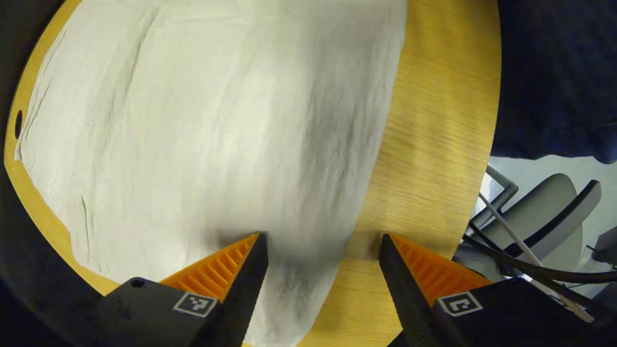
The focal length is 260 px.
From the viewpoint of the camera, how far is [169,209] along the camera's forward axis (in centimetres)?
16.2

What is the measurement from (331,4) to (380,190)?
0.147 meters

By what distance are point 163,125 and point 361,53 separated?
0.147 metres

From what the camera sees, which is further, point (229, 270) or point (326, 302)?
point (326, 302)

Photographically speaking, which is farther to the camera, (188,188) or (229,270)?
(188,188)

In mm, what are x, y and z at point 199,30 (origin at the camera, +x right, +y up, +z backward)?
(-86, 117, -146)

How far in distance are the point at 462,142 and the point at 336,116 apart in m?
0.085

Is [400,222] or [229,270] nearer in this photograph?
[229,270]

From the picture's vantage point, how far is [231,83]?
0.481ft

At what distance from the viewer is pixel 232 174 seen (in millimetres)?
153

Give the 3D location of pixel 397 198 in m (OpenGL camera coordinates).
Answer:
(0.055, -0.019, -0.148)

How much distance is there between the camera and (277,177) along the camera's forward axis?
151mm

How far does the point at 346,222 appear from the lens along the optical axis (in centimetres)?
15.4

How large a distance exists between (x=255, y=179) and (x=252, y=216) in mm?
27

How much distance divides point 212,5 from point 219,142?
4.97 inches

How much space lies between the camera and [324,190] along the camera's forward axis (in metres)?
0.151

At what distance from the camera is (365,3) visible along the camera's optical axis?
0.433 feet

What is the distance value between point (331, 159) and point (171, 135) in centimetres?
11.2

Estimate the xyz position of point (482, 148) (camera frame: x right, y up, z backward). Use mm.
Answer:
(115, 15, -137)

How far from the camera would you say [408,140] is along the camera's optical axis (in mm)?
142

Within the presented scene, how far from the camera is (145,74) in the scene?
155mm
